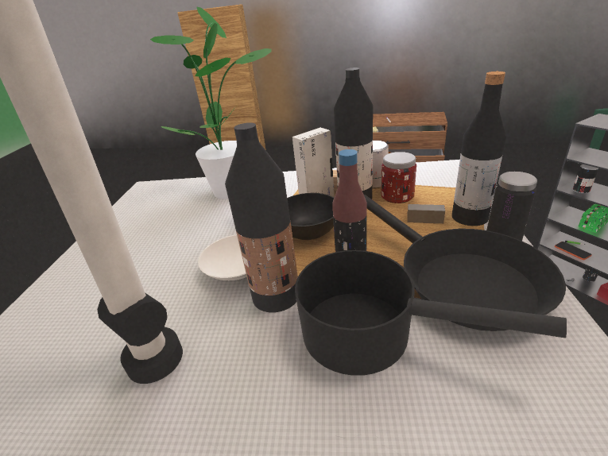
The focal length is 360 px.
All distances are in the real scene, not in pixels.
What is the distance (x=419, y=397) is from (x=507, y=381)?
119 mm

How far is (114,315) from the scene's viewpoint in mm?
469

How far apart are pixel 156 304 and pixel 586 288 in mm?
2084

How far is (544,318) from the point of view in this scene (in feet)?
1.324

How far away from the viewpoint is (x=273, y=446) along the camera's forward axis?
0.430 metres

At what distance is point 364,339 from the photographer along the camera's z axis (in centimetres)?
45.8

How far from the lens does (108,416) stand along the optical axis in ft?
1.584

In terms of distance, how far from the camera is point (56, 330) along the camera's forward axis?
0.631 meters

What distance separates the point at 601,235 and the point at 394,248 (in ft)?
4.827

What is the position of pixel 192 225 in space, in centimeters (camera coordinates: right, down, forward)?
(-28.0, -0.7, 90.2)

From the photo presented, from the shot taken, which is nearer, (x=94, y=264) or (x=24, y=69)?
(x=24, y=69)

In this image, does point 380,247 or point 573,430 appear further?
point 380,247

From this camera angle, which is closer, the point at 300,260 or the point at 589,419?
the point at 589,419

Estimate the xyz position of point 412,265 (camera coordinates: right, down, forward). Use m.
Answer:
(0.194, 0.068, 0.648)

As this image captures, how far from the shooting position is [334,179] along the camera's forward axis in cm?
95.3

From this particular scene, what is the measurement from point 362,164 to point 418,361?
47.8 cm

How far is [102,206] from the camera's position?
0.405m
